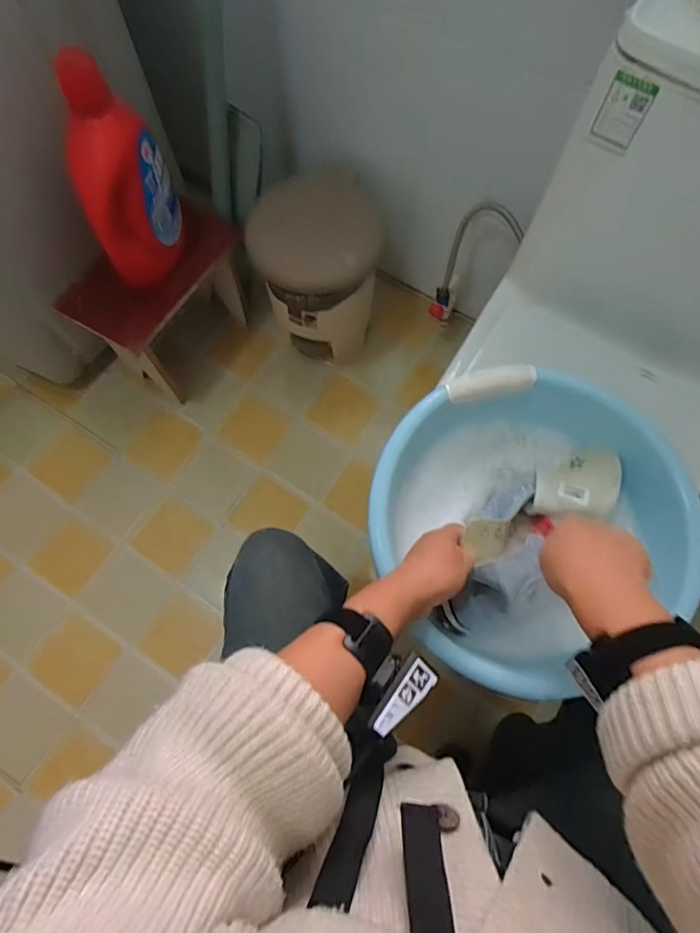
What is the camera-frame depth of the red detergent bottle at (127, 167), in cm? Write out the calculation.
Edges: (62, 47), (162, 279)
True size across the line of sight ≈ 41.8 cm
Size in the image = sqrt((162 - 62)^2 + (279 - 47)^2) = 253 px
Focal length ≈ 490 px
Depth = focal length * true size / size in the image = 490 * 41.8 / 253 = 81.0 cm
